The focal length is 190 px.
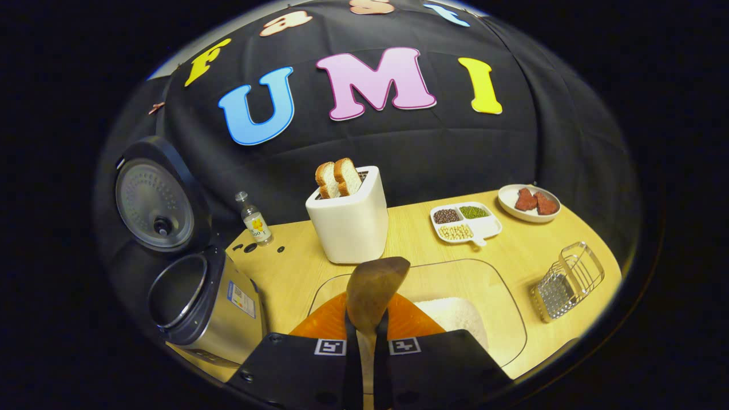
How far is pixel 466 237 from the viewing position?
13.46 inches

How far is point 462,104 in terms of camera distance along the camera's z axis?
496 mm

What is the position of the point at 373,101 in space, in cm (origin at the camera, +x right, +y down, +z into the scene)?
(2.9, -37.3, 49.5)

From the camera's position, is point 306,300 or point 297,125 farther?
point 297,125

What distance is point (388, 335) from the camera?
0.068 m

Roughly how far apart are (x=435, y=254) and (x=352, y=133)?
465 mm

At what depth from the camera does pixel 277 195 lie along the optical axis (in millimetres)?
636

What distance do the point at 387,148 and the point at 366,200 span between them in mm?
340

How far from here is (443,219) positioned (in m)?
0.428

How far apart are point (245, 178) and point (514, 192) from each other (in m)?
0.973

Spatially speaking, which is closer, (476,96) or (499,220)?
(499,220)

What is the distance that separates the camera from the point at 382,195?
1.427 ft

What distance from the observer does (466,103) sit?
492 mm

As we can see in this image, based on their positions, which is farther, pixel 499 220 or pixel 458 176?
pixel 458 176

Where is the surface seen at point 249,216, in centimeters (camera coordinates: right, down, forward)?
(-33.5, 3.5, 45.5)

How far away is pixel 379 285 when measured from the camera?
0.092 m

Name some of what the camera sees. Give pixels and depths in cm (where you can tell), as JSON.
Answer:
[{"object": "white square holder", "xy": [349, 228], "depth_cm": 32.0}, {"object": "wooden table", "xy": [295, 268], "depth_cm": 39.5}, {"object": "clear container", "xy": [501, 319]}, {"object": "wooden spoon", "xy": [375, 285], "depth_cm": 9.2}, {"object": "small bottle", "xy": [254, 219], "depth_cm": 46.5}, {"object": "wire basket", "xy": [570, 280]}]

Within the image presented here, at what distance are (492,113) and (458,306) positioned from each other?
75.3 centimetres
